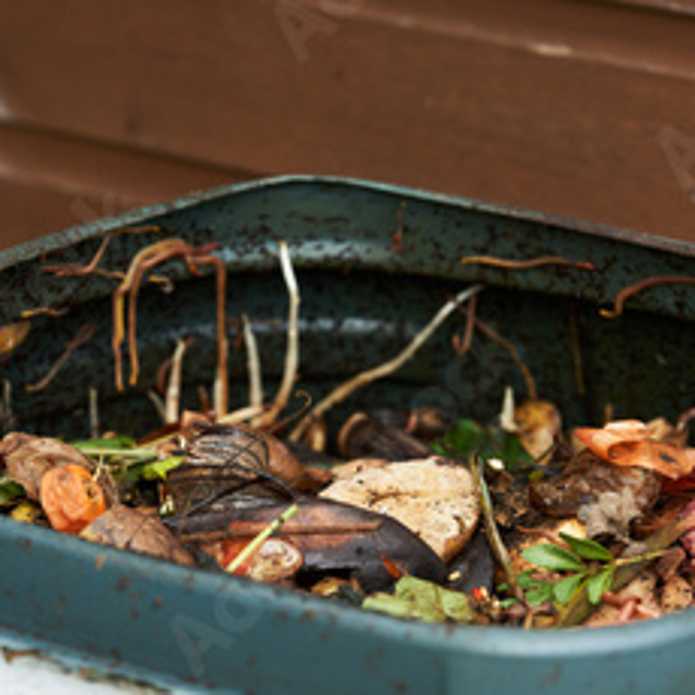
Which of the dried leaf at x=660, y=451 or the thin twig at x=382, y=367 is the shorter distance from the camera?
The dried leaf
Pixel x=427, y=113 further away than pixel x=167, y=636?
Yes
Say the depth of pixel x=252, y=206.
Roughly 108.6 centimetres
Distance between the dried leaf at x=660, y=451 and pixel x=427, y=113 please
Roughly 37.3 centimetres
